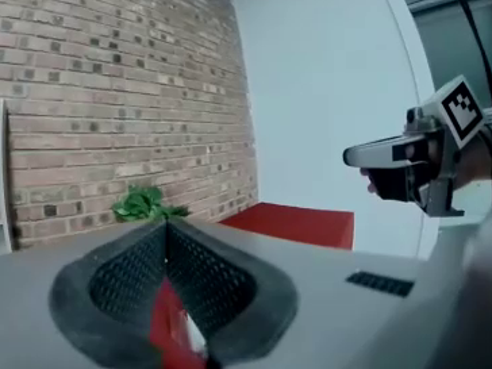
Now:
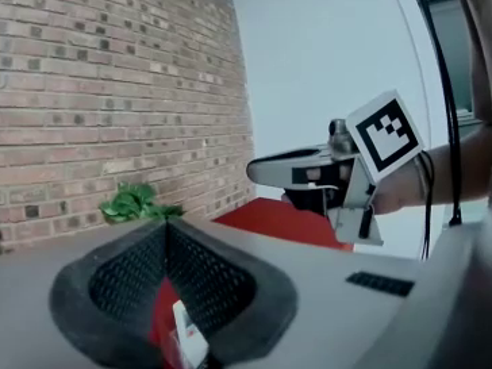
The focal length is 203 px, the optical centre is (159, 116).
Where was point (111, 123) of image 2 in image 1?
[123, 131]
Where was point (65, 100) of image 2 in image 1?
[82, 109]
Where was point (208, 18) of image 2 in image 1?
[212, 31]
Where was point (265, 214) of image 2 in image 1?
[267, 216]
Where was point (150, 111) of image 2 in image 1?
[158, 120]
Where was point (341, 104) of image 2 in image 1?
[342, 110]
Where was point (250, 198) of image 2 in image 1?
[253, 202]
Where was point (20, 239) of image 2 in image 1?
[38, 237]
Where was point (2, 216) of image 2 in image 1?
[22, 215]
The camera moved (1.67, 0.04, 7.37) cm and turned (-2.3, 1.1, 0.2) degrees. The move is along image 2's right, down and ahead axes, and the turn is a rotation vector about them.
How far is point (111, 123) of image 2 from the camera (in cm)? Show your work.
In image 1: (123, 131)
Lens distortion: small
Corrected for the turn = (123, 131) rotated by (2.3, -1.1, -0.2) degrees = (119, 123)
Shift in x = 119 - 111 = 8 px, too small to triangulate
Estimated depth: about 75.2 cm
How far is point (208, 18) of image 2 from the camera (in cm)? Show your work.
In image 1: (212, 31)
Lens distortion: too large to triangulate
Estimated depth: about 122.2 cm
